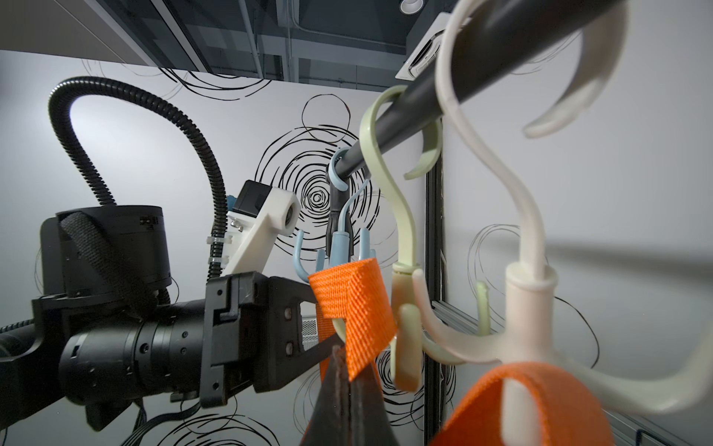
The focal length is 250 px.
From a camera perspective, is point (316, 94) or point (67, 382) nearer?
point (67, 382)

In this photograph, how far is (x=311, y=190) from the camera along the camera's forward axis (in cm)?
61.9

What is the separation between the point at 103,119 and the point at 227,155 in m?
0.252

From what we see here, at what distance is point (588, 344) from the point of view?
1.125 ft

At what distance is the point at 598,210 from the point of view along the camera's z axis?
32.3 centimetres

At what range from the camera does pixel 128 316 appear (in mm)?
171

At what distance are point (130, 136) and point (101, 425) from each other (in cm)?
56.7

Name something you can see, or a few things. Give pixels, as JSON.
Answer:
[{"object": "white hook", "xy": [528, 309]}, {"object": "pale green hook", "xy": [403, 301]}]

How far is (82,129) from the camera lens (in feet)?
1.703

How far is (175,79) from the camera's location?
55.4cm

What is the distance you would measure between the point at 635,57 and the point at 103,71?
0.889m

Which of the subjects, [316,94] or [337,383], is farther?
[316,94]

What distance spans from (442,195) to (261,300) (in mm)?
605

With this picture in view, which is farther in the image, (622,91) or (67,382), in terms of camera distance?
(622,91)

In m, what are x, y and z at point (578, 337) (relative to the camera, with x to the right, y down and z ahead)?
(0.328, 0.153, 0.354)

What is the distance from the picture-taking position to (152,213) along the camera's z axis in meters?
0.182

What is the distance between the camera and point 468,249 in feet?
1.887

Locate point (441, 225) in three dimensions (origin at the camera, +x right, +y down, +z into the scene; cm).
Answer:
(24.9, 0.7, 66.9)
